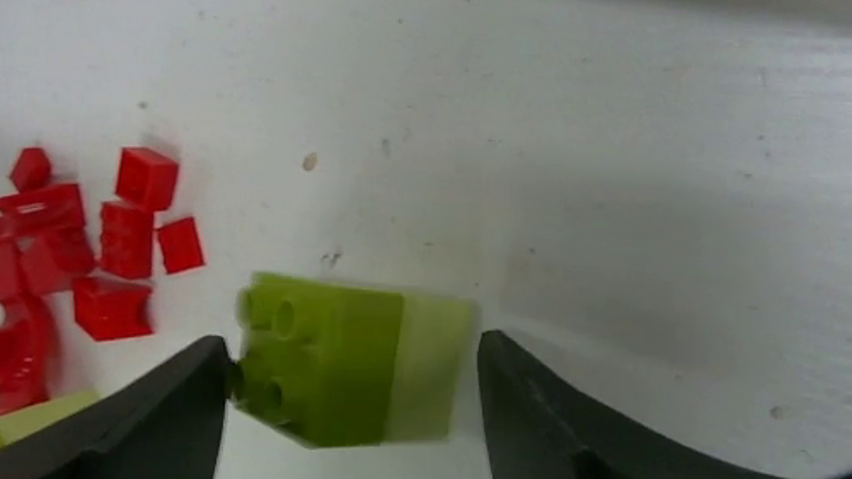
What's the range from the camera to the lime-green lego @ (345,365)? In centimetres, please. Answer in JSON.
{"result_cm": 13.0}
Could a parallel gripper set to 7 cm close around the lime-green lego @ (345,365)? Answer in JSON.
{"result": true}
